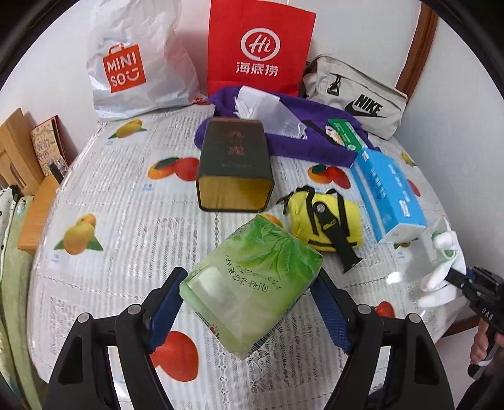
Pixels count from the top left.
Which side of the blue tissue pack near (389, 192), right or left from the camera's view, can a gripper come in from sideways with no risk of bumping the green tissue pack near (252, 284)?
right
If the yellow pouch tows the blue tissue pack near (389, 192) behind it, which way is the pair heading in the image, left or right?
left
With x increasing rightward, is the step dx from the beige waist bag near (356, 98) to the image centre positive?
no
